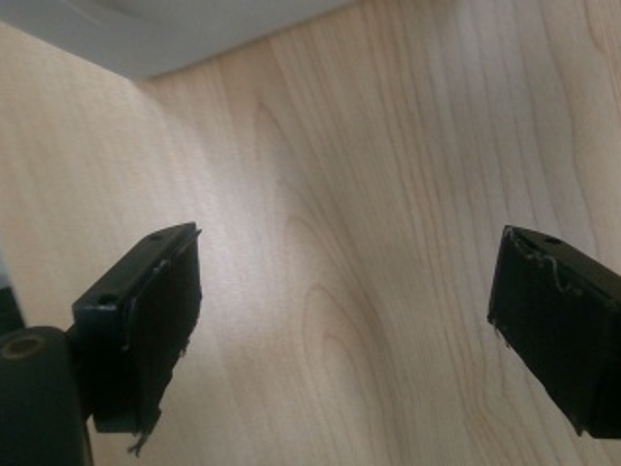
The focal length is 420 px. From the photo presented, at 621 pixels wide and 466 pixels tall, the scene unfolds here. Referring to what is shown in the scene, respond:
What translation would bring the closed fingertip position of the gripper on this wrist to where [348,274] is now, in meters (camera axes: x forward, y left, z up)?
(0.060, -0.008, -0.008)

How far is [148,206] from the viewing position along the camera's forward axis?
172 mm

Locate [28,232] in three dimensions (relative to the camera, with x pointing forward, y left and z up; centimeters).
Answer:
(17.5, 12.0, 0.0)

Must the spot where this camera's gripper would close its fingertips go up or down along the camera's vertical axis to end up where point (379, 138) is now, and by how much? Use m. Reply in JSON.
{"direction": "up", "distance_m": 0.045}

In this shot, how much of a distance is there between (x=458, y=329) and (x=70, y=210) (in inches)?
6.62

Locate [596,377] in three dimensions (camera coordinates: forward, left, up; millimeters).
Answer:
(70, -48, -24)

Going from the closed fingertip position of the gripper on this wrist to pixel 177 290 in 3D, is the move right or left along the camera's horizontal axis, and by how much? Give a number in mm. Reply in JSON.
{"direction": "left", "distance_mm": 35}

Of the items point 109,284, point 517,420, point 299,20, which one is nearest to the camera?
point 109,284

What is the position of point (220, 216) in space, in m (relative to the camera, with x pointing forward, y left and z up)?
(0.171, 0.037, 0.007)

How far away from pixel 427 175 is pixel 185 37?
100mm

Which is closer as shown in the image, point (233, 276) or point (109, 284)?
point (109, 284)

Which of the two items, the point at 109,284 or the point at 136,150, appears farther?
the point at 136,150

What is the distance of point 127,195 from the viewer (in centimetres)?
17.2

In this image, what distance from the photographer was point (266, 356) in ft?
0.583

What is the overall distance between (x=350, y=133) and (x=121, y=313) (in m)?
0.121

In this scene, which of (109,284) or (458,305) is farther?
(458,305)

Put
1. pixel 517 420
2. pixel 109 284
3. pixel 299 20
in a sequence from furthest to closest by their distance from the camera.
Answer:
pixel 517 420 > pixel 299 20 > pixel 109 284

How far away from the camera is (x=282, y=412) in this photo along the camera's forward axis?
181 mm

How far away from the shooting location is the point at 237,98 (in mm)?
165

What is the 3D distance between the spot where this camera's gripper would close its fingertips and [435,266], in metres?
0.073

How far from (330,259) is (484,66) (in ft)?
0.309

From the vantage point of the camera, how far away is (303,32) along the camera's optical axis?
16.1 cm

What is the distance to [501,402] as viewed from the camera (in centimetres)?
17.6

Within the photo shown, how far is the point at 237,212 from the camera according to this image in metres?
0.171

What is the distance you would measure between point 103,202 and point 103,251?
0.80 inches

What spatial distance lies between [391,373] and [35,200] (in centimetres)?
16.6

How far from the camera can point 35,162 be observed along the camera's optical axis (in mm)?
171
